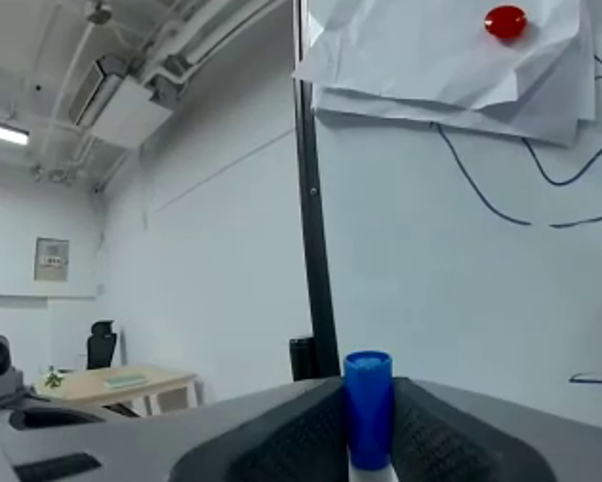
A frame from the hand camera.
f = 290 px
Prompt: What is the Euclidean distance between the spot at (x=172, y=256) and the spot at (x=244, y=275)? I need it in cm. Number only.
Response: 101

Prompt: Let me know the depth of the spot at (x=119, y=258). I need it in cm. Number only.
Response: 342

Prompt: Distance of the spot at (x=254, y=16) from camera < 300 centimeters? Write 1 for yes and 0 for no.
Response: 1

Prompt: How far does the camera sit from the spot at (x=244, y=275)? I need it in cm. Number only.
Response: 176

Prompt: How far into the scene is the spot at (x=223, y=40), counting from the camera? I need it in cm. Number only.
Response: 169

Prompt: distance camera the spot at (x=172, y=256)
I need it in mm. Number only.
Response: 2434

